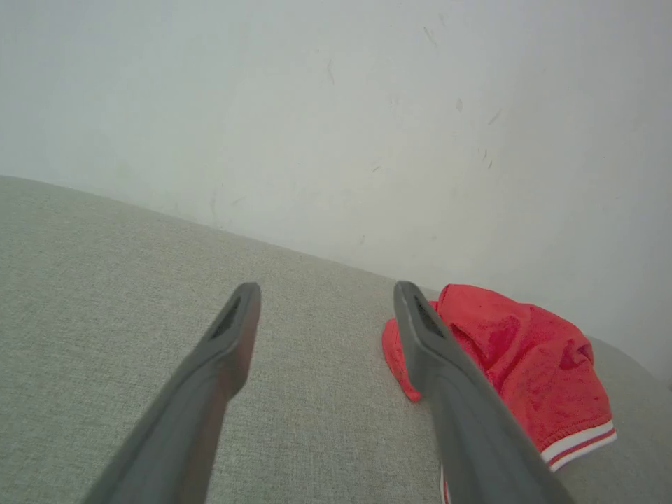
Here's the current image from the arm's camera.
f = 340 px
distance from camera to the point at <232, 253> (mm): 395
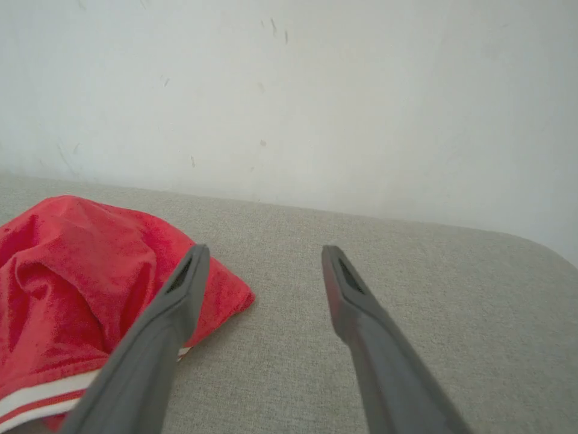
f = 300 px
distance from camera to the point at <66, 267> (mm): 146
